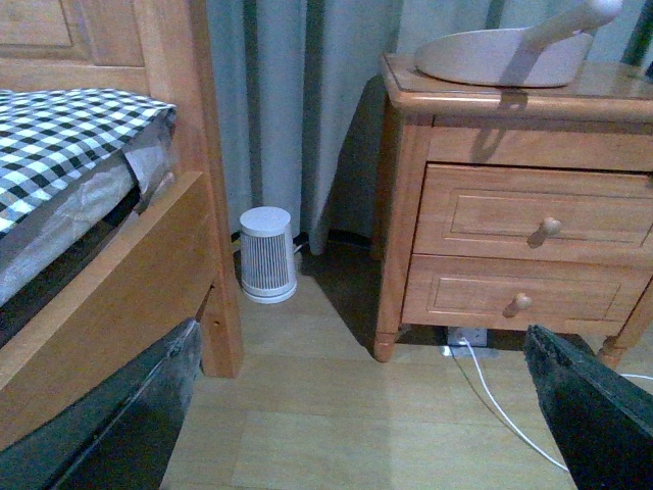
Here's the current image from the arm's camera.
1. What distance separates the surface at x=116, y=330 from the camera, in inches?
13.0
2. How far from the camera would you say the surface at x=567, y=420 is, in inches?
3.3
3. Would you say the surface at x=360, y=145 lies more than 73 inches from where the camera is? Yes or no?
no
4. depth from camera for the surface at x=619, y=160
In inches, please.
20.5
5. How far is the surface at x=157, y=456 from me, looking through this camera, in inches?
3.2
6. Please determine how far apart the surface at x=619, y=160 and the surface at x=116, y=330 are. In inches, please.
24.0
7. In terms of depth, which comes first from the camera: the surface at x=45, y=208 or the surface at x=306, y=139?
surface at x=45, y=208
